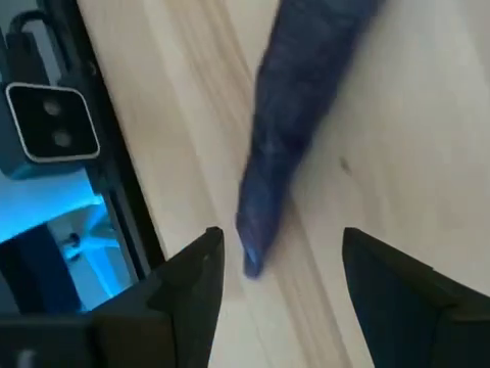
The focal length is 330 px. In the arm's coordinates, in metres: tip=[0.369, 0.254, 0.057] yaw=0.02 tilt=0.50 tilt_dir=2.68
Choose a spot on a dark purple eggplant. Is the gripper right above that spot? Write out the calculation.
Dark purple eggplant: at (320, 26)
Where the gripper would land: (328, 207)
Offset right in the image ~ 0.002 m
Offset up in the image ~ 0.076 m
Image right, in the arm's axes = (cos(yaw), sin(yaw)) = (cos(0.02), sin(0.02)) = (1.000, 0.020)
Image up, in the arm's axes = (-sin(yaw), cos(yaw)) = (-0.020, 1.000)
Move = offset right * image right + offset up * image up = 0.002 * (1.000, 0.020) + 0.076 * (-0.020, 1.000) = (0.000, 0.076) m
New position = tip + move = (0.369, 0.254) + (0.000, 0.076) = (0.369, 0.330) m
Length of the move = sqrt(0.000**2 + 0.076**2) = 0.076 m
Lined up (within 0.02 m)? 0.076 >= 0.02, so no
